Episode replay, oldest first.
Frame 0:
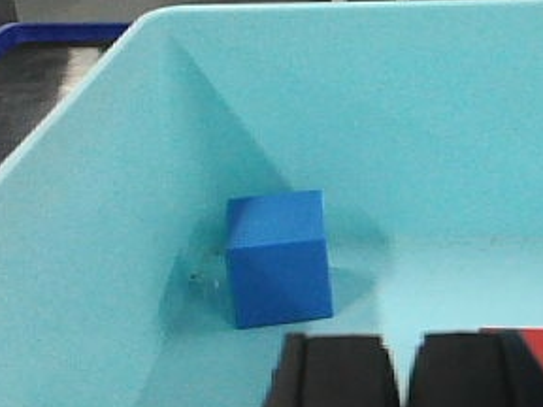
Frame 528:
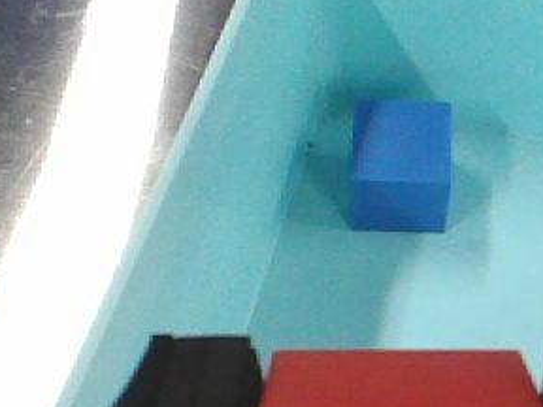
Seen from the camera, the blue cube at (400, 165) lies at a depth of 32.0 cm.
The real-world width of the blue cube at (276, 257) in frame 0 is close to 3.4 cm.
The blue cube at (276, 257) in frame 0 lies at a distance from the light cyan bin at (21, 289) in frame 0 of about 9.5 cm.
